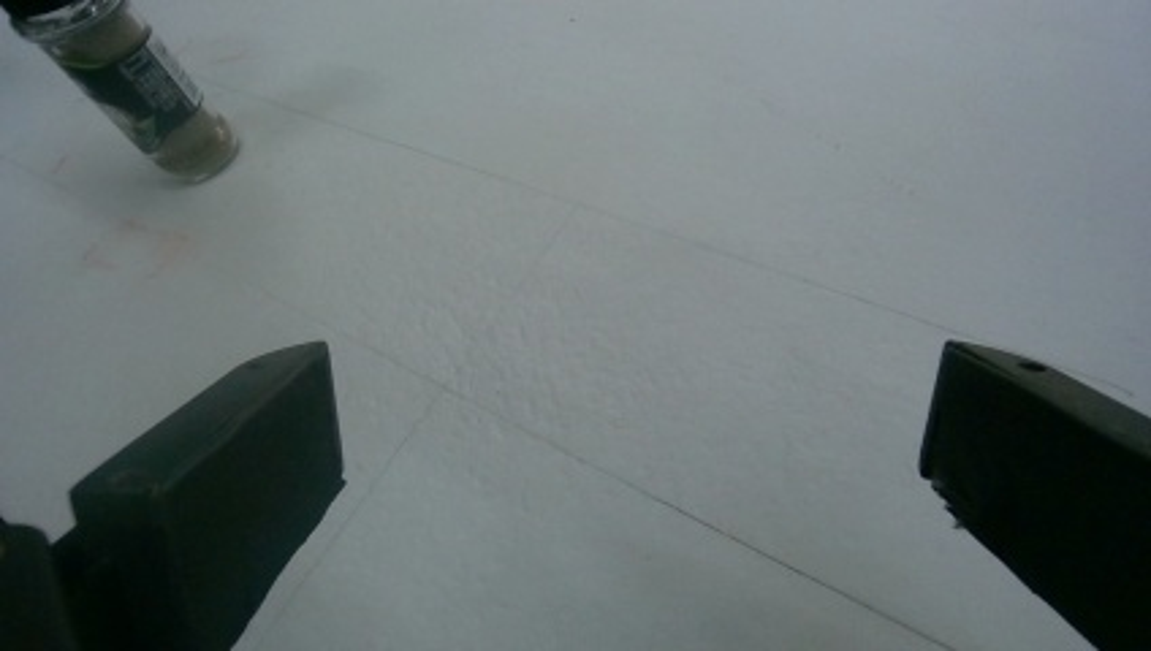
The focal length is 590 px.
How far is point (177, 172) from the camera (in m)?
0.27
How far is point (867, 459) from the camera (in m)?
0.17
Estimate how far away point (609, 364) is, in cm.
19.9
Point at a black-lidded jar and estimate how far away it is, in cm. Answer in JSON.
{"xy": [101, 44], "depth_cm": 22.3}
